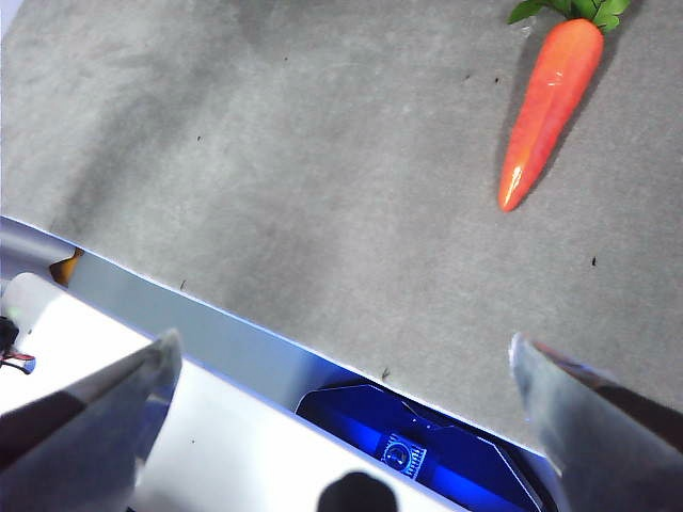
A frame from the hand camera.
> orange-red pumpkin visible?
Nope
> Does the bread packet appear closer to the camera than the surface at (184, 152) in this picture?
Not visible
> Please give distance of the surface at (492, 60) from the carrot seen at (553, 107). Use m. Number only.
0.087
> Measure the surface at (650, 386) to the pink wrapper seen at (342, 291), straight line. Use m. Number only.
Not found
